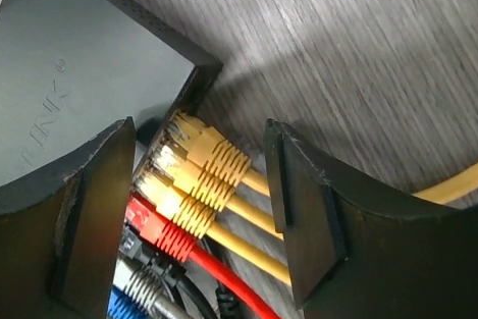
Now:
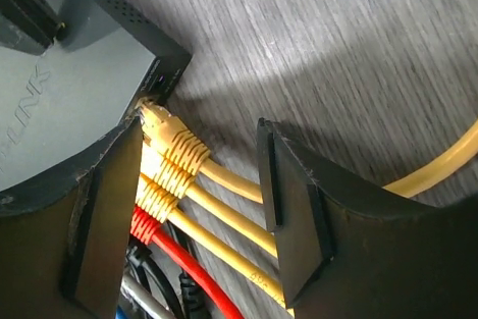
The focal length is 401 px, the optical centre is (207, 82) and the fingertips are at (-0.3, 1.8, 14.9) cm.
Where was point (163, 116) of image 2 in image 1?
[200, 127]
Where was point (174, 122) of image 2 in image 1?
[213, 133]
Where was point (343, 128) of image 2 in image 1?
[390, 129]
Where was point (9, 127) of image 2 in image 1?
[23, 148]
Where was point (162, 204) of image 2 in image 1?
[200, 219]
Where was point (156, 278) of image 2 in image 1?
[193, 297]
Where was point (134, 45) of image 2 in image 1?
[169, 52]
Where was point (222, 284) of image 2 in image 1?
[261, 293]
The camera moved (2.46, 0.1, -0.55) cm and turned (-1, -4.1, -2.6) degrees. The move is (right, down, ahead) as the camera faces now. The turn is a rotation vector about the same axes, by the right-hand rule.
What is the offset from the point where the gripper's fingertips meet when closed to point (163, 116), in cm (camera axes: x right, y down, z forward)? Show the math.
Match in image 1: (200, 127)
Lens distortion: small
Corrected for the turn = (200, 127) rotated by (1, 4.1, 2.6) degrees = (227, 120)
Parallax in x = 227 - 163 = 64 px
Pixels from centre = 227 - 207 = 20 px
Depth = (focal length * move right - pixels from centre * move ahead) / parallax = (401 * 2.46 - 20 * (-0.55)) / 64 = (986.46 - (-11)) / 64 = 997.46 / 64 = 15.6 cm
Right of the camera = (x - centre x) * depth / focal length = (163 - 207) * 15.6 / 401 = -1.7 cm
Down from the camera = (y - centre y) * depth / focal length = (116 - 82) * 15.6 / 401 = 1.3 cm
From the fingertips = (right, down, depth) - fingertips = (-1.7, 1.3, 15.6) - (-0.3, 1.8, 14.9) = (-1.4, -0.5, 0.7) cm
If I closed now, would that point be between the fingertips? maybe
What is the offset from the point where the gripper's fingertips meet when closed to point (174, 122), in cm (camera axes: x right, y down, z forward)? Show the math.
Match in image 1: (213, 133)
Lens distortion: small
Corrected for the turn = (213, 133) rotated by (1, 4.1, 2.6) degrees = (240, 127)
Parallax in x = 240 - 174 = 66 px
Pixels from centre = 240 - 207 = 33 px
Depth = (focal length * move right - pixels from centre * move ahead) / parallax = (401 * 2.46 - 33 * (-0.55)) / 66 = (986.46 - (-18.15)) / 66 = 1004.61 / 66 = 15.2 cm
Right of the camera = (x - centre x) * depth / focal length = (174 - 207) * 15.2 / 401 = -1.3 cm
Down from the camera = (y - centre y) * depth / focal length = (122 - 82) * 15.2 / 401 = 1.5 cm
From the fingertips = (right, down, depth) - fingertips = (-1.3, 1.5, 15.2) - (-0.3, 1.8, 14.9) = (-1.0, -0.3, 0.3) cm
If I closed now, would that point be between the fingertips? yes
